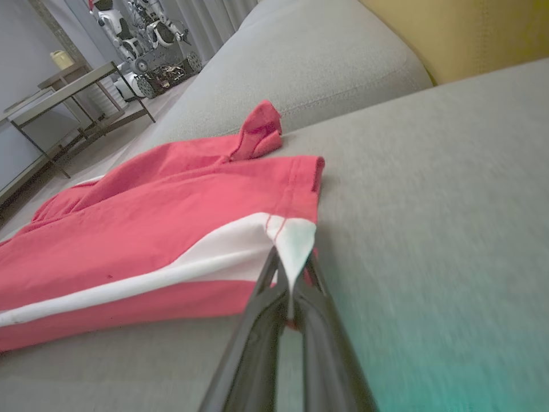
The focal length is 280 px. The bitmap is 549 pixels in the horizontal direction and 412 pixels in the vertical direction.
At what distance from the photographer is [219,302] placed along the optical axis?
4.99 inches

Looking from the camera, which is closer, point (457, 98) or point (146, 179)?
point (457, 98)

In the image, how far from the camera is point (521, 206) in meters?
0.12

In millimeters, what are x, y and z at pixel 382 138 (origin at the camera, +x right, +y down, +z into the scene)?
(82, -51, 214)

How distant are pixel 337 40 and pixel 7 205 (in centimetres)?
271.8

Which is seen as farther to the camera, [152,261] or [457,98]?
[457,98]

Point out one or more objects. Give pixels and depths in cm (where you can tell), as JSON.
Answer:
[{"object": "metal-framed table", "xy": [76, 91]}, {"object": "garment", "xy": [150, 229], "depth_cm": 17.0}]

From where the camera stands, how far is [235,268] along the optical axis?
12.0 cm

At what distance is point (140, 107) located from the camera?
9.742ft

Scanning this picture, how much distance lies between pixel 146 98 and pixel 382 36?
3.15 m

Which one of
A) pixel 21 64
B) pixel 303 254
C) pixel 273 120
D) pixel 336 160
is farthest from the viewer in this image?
pixel 21 64

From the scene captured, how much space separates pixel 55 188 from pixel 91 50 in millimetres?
2123

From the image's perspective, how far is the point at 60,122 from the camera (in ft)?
7.90

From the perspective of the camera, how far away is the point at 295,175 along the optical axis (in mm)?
181

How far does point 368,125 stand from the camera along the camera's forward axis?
239 mm

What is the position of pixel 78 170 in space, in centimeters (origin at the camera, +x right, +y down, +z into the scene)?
(-140.3, -24.9, 207.8)

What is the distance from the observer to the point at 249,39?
2.966 ft

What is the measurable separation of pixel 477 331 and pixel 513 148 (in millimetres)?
115
